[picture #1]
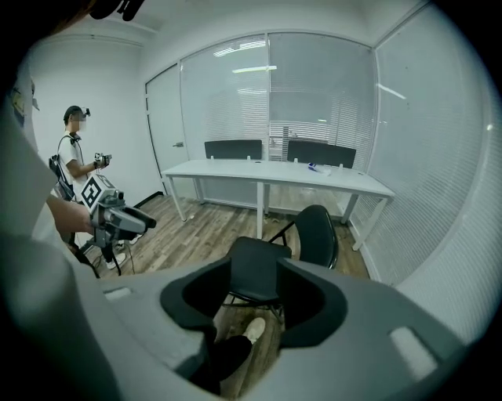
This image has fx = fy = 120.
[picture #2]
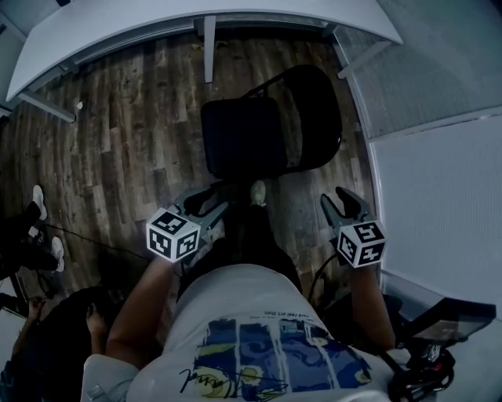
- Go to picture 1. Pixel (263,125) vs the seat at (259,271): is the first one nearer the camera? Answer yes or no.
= No
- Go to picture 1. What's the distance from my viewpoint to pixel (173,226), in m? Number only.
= 1.46
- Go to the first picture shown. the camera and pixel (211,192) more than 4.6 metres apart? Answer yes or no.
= No
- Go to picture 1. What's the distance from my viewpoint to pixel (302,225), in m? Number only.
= 0.53
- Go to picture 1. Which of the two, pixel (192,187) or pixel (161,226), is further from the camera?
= pixel (192,187)
